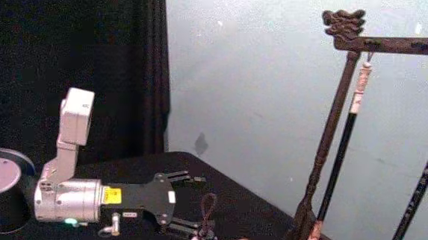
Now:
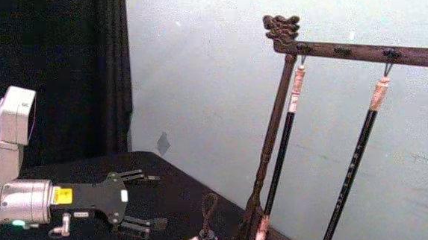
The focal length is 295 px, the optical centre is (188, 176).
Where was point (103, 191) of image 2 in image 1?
[151, 191]
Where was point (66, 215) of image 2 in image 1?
[115, 215]
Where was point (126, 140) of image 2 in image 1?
[163, 140]
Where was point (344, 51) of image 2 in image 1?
[422, 45]
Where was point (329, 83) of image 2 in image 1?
[388, 81]
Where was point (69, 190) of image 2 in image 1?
[119, 190]
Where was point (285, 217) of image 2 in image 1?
[333, 223]
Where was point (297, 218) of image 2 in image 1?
[346, 224]
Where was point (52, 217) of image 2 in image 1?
[102, 216]
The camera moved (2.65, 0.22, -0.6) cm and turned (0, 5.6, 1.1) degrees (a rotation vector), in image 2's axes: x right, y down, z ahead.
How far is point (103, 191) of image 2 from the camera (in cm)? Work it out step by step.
In image 1: (151, 191)
Lens distortion: small
Without the rotation = (151, 191) rotated by (0, -5.6, -1.1) degrees = (122, 192)
Disparity in x = 122 - 103 = 19 px
Pixels from centre = 122 - 188 = -66 px
Depth = (focal length * move right - pixels from centre * move ahead) / disparity = (295 * 2.65 - (-66) * (-0.6)) / 19 = (781.75 - 39.6) / 19 = 742.15 / 19 = 39.1 cm
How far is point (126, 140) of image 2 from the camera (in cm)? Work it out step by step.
In image 1: (163, 140)
Lens distortion: small
Without the rotation = (163, 140) rotated by (0, -5.6, -1.1) degrees = (133, 140)
Disparity in x = 133 - 126 = 7 px, too small to triangulate
Depth ~ 103.5 cm
